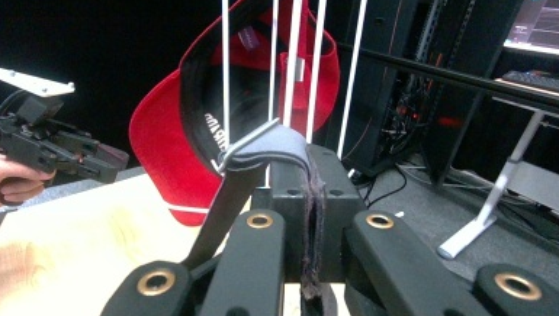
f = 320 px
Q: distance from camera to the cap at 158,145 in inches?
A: 15.4 in.
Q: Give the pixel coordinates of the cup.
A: I don't see any cup in this image.
